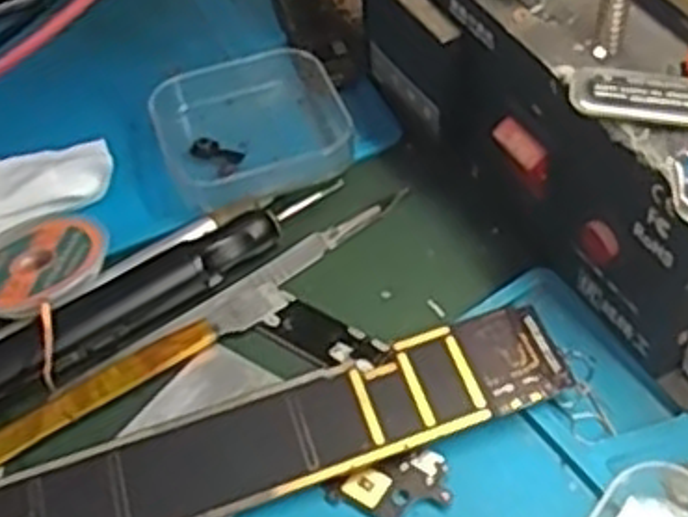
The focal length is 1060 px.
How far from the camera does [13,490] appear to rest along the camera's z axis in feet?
1.011

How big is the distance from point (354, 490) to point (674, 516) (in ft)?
0.283

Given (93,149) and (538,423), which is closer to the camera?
(538,423)

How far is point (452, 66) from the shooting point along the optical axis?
318mm

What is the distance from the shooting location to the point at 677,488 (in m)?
0.283

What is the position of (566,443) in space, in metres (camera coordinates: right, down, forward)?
(0.063, 0.053, 0.301)

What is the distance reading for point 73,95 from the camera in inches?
15.77

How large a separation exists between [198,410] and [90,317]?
4.4 cm

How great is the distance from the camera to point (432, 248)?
13.84 inches

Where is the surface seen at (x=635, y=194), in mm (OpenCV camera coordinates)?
(75, -16, 267)

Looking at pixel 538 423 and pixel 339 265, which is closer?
pixel 538 423

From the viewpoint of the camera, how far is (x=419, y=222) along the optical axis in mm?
358

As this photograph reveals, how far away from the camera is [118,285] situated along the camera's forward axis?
334 mm

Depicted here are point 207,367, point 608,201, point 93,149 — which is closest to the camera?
point 608,201

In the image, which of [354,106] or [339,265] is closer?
[339,265]

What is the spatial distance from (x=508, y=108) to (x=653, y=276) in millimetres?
66

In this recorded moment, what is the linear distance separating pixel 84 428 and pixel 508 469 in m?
0.122

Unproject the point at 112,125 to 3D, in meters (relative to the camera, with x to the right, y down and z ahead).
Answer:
(-0.084, -0.049, 0.394)

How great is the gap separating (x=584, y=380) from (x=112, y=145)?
0.190 metres

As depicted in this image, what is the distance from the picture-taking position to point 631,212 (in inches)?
10.73

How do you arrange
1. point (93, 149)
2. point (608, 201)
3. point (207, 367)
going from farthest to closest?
point (93, 149) → point (207, 367) → point (608, 201)

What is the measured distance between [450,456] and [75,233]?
141 mm

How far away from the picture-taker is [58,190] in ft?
1.201
